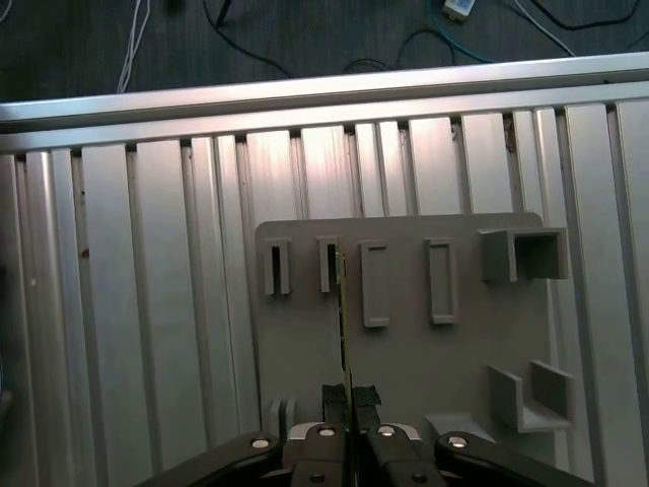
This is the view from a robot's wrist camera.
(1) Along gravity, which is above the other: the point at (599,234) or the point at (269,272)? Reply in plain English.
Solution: Of the point at (599,234) and the point at (269,272), the point at (269,272) is higher.
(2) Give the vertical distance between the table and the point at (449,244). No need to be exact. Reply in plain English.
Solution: Relative to the table, the height of the point at (449,244) is 2 centimetres.
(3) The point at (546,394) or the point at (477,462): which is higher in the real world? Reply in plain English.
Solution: The one that's higher is the point at (477,462).
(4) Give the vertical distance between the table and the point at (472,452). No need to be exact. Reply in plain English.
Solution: Measured up from the table, the point at (472,452) is at 19 centimetres.
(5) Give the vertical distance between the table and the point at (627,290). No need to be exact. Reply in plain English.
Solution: The point at (627,290) is 0 centimetres above the table.
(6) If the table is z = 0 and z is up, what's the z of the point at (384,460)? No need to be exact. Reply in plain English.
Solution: Measured up from the table, the point at (384,460) is at 19 centimetres.
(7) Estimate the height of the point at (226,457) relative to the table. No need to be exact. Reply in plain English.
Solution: Relative to the table, the height of the point at (226,457) is 19 centimetres.
